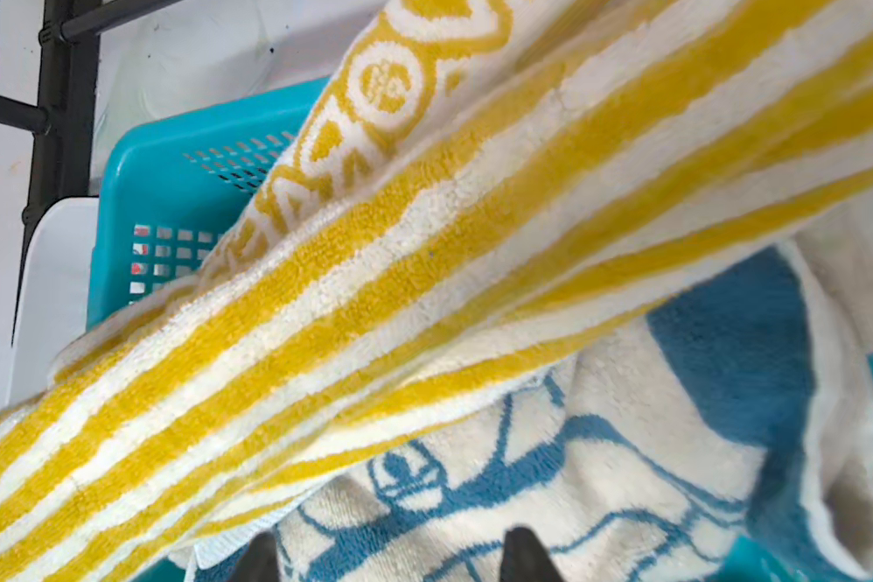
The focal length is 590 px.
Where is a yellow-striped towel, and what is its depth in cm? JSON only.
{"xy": [721, 105], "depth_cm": 13.5}
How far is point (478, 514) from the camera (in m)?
0.220
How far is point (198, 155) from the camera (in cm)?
33.1
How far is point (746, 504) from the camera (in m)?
0.174
